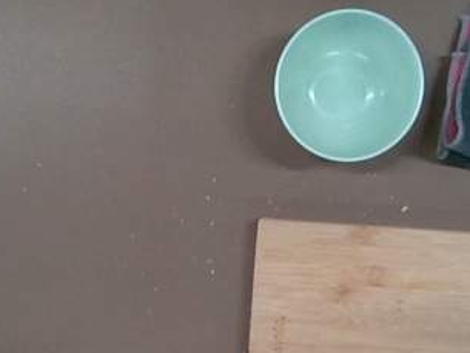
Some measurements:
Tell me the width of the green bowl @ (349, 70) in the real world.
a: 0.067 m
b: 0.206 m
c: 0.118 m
c
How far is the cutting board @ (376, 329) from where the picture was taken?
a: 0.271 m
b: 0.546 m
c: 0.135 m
b
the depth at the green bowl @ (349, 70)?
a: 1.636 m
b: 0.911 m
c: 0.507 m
c
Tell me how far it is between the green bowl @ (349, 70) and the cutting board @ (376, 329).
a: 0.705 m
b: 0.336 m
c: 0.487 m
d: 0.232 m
d
